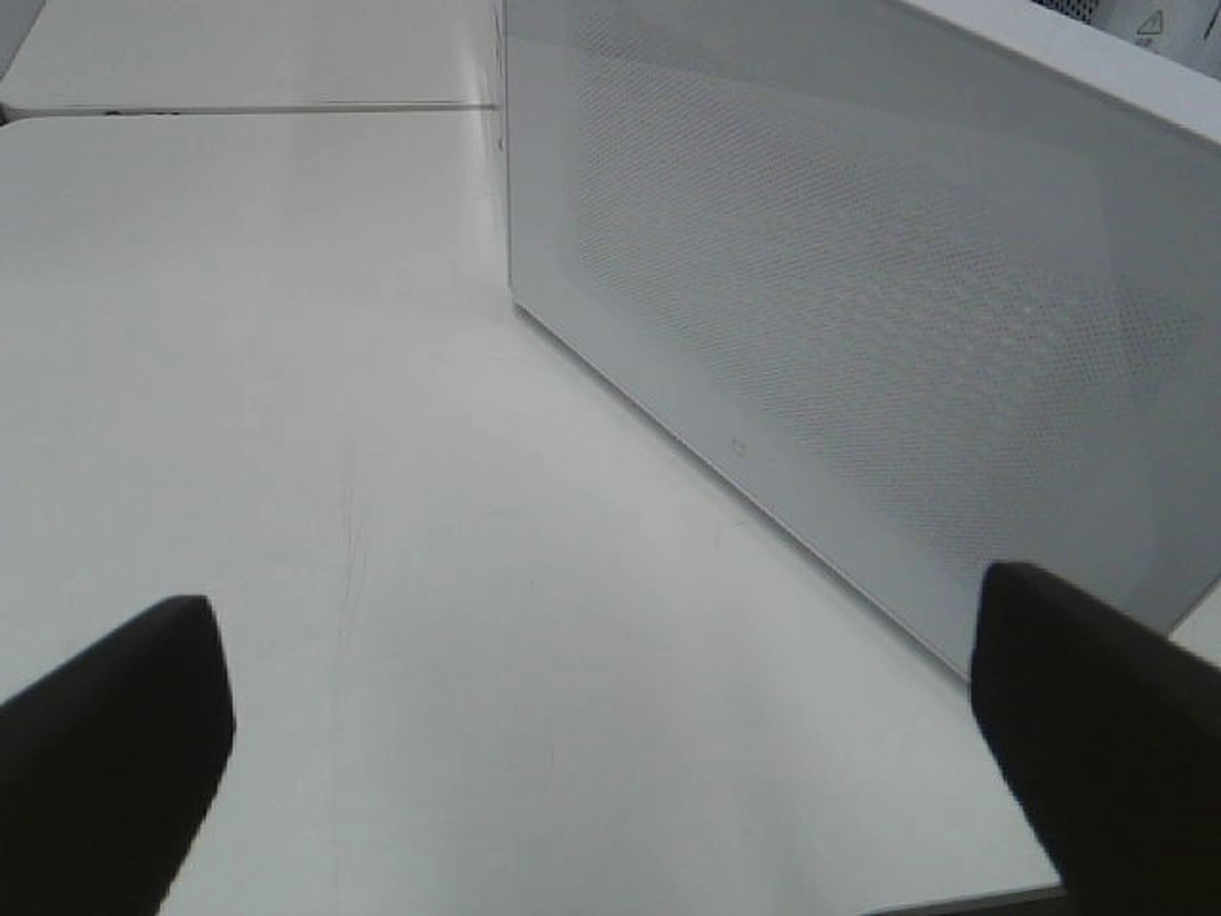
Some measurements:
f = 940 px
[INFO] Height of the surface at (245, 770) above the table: 0 mm
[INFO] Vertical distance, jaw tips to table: 257 mm
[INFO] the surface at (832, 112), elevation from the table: 208 mm
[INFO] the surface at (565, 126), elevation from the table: 140 mm
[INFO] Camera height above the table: 368 mm
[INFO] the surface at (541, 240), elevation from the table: 66 mm
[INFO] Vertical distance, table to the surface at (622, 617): 0 mm
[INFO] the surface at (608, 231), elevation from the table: 101 mm
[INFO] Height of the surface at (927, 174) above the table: 205 mm
